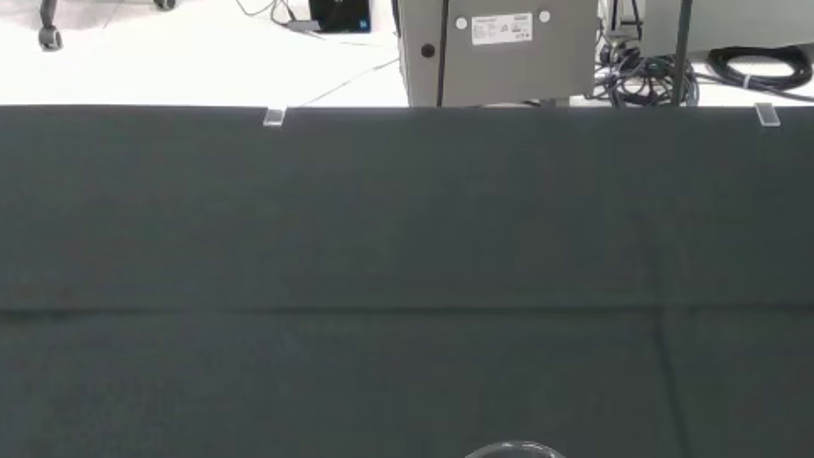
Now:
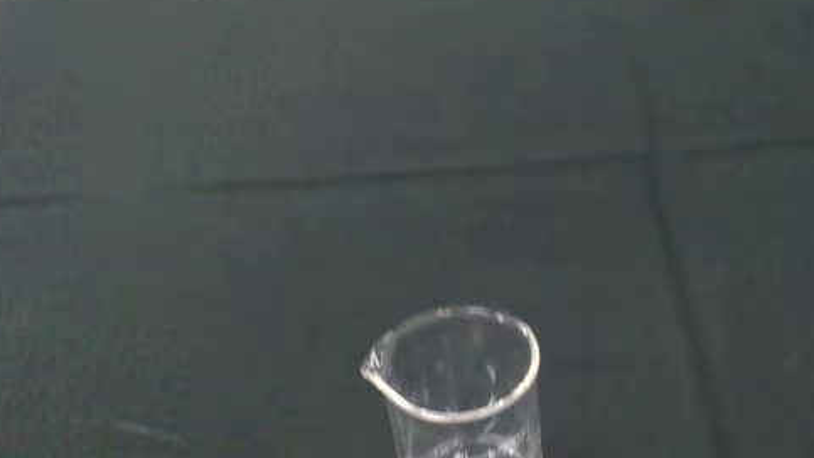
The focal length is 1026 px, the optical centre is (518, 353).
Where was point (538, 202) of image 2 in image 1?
[562, 344]
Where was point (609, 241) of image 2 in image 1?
[621, 383]
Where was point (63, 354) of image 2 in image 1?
[161, 451]
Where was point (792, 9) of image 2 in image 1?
[776, 187]
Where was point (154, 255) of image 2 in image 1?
[235, 367]
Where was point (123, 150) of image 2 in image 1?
[205, 271]
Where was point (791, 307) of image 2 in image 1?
[771, 451]
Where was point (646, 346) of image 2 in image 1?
out of view
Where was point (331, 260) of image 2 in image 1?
[387, 382]
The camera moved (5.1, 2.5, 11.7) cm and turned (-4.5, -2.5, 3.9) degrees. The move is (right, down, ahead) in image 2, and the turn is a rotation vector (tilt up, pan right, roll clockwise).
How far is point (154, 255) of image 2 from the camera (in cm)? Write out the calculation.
Same point in image 1: (235, 367)
Lens distortion: small
With the camera's turn undone = (235, 367) rotated by (4.5, 2.5, -3.9) degrees = (281, 304)
Shift in x = 281 − 154 = 127 px
Pixels from centre = 281 − 518 = -237 px
Depth = (focal length × move right − pixels from centre × move ahead) / shift = (1026 × 5.1 − (-237) × 11.7) / 127 = (5232.6 − (-2772.9)) / 127 = 8005.5 / 127 = 63.0 cm
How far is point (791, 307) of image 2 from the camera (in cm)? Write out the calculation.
Same point in image 1: (771, 451)
Lens distortion: small
With the camera's turn undone = (771, 451) rotated by (4.5, 2.5, -3.9) degrees = (821, 352)
Shift in y = 352 − 307 = 45 px
Pixels from centre = 352 − 353 = -1 px
Depth = (focal length × move down − pixels from centre × move ahead) / shift = (1026 × 2.5 − (-1) × 11.7) / 45 = (2565 − (-11.7)) / 45 = 2576.7 / 45 = 57.3 cm
